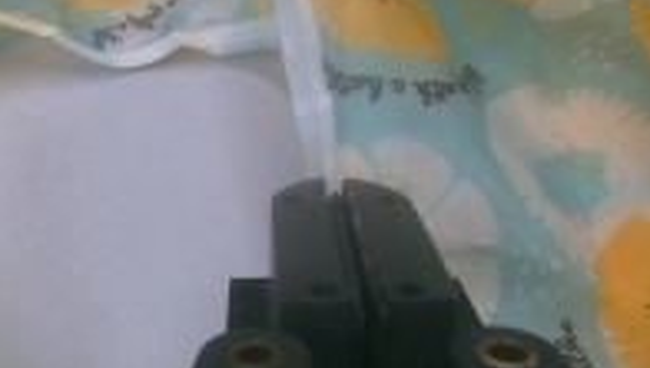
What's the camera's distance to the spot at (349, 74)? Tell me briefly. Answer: 0.160 metres or so.
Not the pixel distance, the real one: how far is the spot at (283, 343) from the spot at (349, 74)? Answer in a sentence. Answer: It comes to 0.096 metres.
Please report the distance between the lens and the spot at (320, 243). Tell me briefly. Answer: Approximately 0.091 metres.
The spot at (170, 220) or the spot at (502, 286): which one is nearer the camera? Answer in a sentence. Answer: The spot at (502, 286) is closer to the camera.
